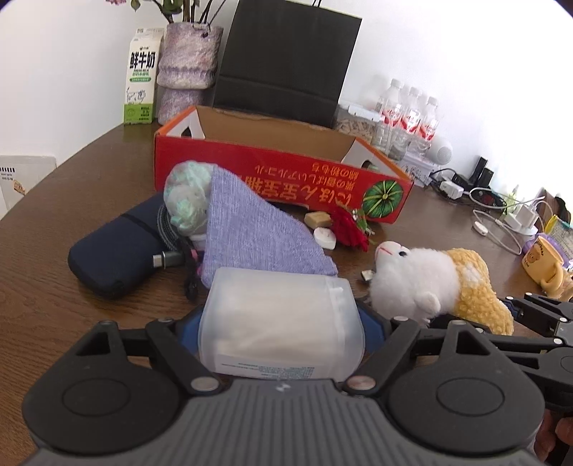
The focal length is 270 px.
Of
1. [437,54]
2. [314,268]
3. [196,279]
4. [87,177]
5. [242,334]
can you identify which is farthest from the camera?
[437,54]

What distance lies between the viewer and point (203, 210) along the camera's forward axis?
0.649 ft

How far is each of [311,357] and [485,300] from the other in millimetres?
148

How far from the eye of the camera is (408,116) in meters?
0.575

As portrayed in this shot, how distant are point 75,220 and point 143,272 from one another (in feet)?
0.454

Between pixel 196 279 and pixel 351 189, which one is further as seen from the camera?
pixel 351 189

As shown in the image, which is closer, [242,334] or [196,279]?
[242,334]

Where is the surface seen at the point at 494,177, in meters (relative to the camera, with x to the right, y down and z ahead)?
(0.759, -0.227, 0.727)

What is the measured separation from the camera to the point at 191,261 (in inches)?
7.52

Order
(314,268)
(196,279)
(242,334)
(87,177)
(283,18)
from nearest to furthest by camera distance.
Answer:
(242,334)
(196,279)
(314,268)
(87,177)
(283,18)

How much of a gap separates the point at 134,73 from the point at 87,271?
1.671 feet

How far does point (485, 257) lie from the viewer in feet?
1.311

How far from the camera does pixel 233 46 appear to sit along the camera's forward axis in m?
0.423

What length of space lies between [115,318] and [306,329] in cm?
15.0

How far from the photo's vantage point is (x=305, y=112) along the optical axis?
516 mm

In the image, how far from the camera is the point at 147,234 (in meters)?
0.205

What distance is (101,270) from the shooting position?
0.167m

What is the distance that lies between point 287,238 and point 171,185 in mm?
125

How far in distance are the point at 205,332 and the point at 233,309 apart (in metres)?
0.016

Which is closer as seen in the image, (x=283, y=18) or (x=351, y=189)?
(x=351, y=189)

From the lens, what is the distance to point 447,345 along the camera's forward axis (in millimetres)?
74

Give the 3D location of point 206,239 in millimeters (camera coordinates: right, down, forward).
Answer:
(-54, -1, 182)

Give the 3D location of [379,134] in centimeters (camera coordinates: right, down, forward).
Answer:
(21.3, -23.4, 53.6)
